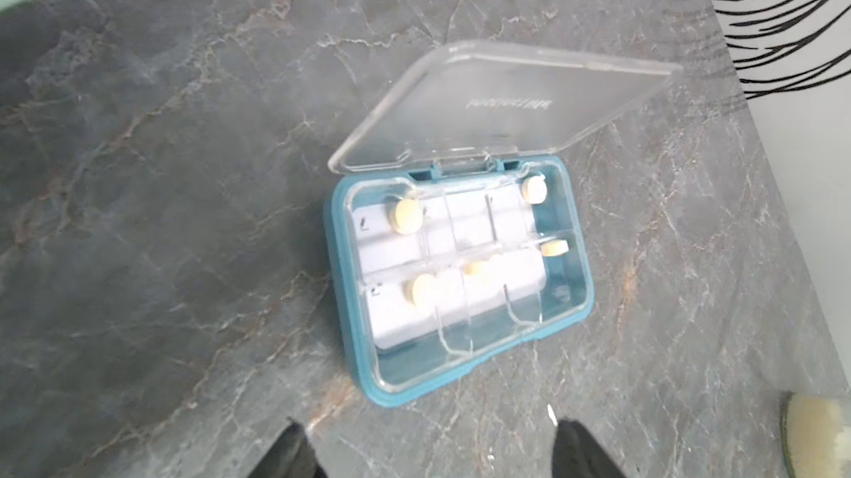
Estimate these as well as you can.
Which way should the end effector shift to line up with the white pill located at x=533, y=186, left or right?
right
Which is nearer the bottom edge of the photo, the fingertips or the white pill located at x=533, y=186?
the fingertips
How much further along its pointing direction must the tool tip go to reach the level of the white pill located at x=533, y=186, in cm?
10.8 cm
